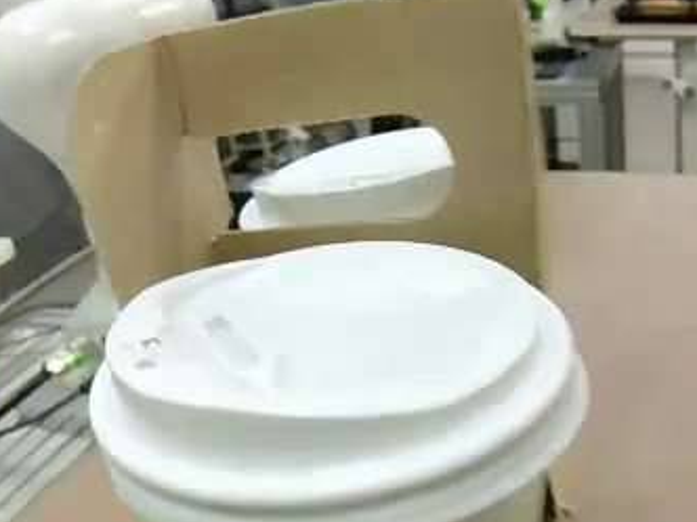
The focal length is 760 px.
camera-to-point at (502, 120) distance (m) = 0.17
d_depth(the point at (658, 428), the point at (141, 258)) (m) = 0.18
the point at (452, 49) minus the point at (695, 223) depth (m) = -0.42
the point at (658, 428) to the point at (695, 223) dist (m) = 0.29
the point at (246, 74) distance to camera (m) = 0.18
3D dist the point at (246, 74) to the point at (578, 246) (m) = 0.45
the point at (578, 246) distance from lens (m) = 0.58
